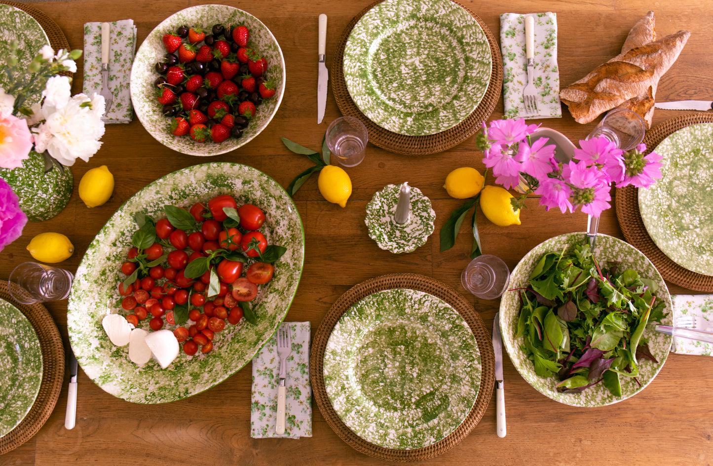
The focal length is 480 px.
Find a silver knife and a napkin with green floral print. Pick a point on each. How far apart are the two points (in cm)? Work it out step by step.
Silver knife: at (498, 377), depth: about 85.1 cm
Napkin with green floral print: at (291, 383), depth: about 86.5 cm
Difference in the image plane: about 37.0 cm
Depth difference = 86.5 - 85.1 = 1.4 cm
Total distance = sqrt(difference in the image plane^2 + depth difference^2) = sqrt(37.0^2 + 1.4^2) = 37.0 cm
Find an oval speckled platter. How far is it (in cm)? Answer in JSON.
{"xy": [232, 338], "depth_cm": 86.3}
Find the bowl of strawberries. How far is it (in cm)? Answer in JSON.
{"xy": [207, 79], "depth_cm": 85.4}
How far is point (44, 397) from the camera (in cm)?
86.4
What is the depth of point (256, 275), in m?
0.83
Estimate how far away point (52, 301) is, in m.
0.89
